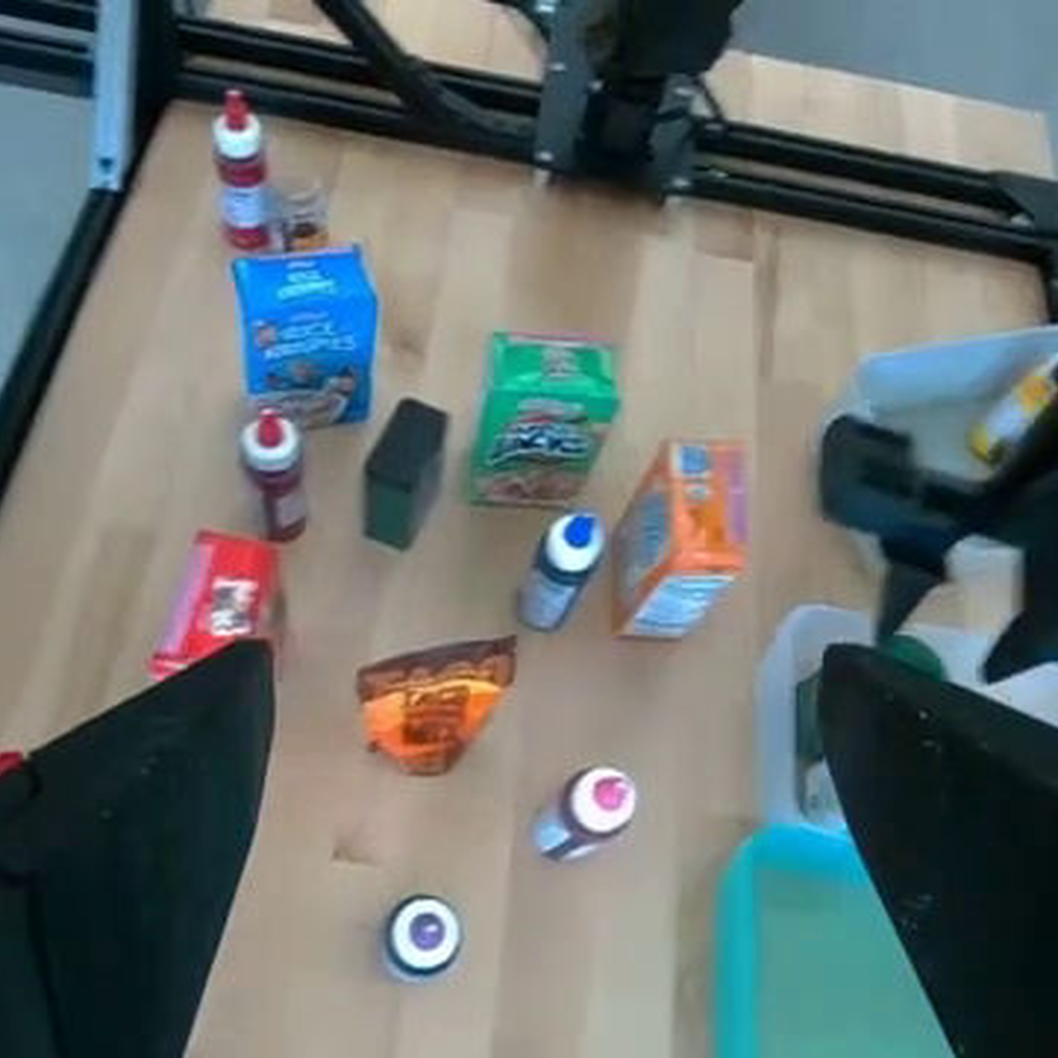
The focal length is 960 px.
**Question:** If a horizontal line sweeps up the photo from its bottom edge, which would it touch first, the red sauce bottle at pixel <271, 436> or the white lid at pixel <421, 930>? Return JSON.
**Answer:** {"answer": "the white lid"}

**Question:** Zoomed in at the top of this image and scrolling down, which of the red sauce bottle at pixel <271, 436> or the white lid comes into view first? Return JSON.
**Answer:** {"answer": "the red sauce bottle"}

